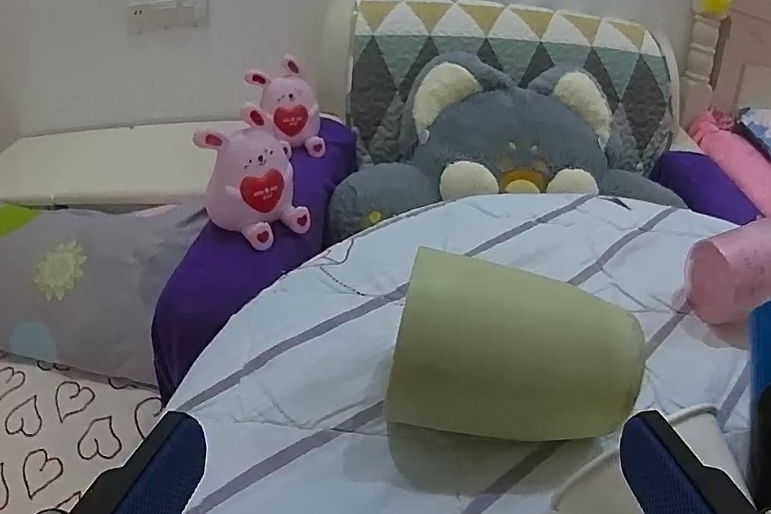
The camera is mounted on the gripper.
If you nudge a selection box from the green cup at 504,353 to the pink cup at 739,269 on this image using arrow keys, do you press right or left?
Right

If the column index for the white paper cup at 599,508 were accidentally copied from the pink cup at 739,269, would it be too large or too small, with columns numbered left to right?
Too large

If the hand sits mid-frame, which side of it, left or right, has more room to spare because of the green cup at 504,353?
Left

